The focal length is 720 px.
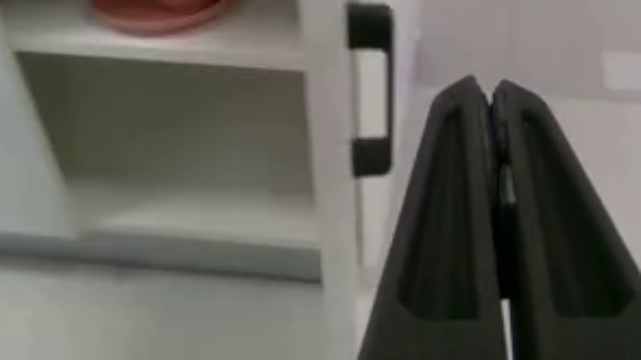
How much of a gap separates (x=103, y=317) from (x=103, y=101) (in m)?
0.327

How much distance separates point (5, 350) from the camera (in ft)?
3.295

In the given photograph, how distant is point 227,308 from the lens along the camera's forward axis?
997 millimetres

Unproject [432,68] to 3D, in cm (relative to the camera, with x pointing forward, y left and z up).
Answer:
(134.2, -22.1, 21.1)

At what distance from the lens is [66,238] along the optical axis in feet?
3.544

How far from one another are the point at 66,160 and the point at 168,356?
12.52 inches

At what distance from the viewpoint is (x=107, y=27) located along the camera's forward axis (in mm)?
817

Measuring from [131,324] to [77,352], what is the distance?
2.78 inches

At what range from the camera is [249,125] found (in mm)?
1060

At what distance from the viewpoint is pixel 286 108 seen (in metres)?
1.070

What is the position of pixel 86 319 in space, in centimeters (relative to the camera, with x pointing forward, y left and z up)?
(101.6, 29.9, -18.3)

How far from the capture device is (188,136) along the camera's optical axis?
1.063 meters

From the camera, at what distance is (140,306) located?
1016 millimetres

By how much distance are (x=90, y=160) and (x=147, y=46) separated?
0.329m

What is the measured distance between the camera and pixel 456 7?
1.248m

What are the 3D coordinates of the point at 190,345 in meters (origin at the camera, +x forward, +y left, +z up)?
(0.968, 0.157, -0.212)
